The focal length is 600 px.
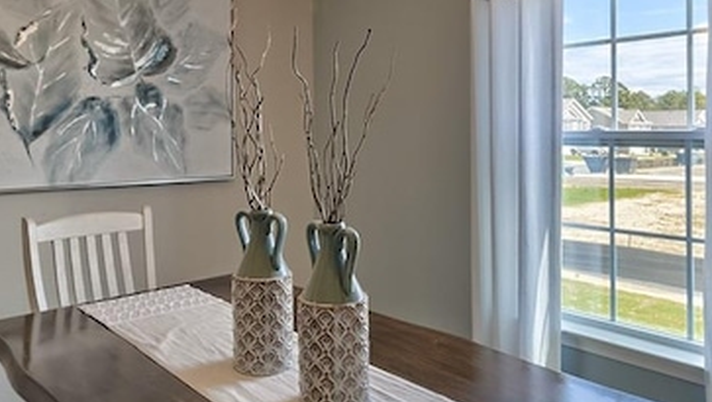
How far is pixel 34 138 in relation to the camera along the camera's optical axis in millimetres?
2338

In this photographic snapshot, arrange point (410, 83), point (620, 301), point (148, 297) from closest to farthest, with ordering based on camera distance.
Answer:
1. point (148, 297)
2. point (620, 301)
3. point (410, 83)

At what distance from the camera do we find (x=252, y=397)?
47.7 inches

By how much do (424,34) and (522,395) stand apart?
1877 mm

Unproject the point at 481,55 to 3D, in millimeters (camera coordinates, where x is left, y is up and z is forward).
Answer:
(-495, 579, 2396)

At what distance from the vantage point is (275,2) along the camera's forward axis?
3.12 meters

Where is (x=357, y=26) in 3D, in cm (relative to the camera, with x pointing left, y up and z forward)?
(-1, 89, 304)

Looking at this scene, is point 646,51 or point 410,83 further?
point 410,83

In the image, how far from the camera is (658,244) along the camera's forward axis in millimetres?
2162

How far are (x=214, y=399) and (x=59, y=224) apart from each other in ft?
3.57

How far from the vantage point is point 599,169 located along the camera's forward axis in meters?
2.30

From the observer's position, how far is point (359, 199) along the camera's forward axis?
3115mm

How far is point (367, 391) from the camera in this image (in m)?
1.19

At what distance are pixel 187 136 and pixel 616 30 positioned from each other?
1.87 m

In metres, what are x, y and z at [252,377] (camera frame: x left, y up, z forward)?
(0.23, -0.39, 1.31)

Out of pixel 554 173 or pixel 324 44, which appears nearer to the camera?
pixel 554 173

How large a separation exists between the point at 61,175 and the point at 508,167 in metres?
1.82

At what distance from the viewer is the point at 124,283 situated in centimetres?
214

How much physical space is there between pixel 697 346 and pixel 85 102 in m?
2.49

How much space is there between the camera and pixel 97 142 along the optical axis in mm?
2504

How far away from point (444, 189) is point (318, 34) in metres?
1.20

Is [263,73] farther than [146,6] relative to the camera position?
Yes

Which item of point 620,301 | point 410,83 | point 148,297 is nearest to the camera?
point 148,297
